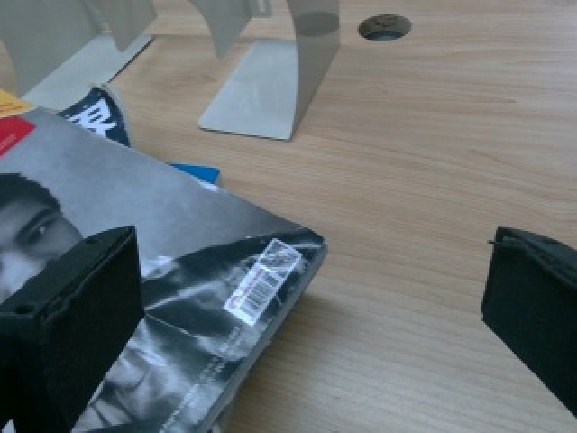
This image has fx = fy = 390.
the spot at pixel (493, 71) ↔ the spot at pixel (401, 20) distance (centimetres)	11.0
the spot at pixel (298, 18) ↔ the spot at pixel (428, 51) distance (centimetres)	14.3
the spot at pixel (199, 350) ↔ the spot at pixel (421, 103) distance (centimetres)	24.5
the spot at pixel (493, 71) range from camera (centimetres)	31.1
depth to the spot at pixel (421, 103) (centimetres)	29.9
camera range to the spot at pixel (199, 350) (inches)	5.8
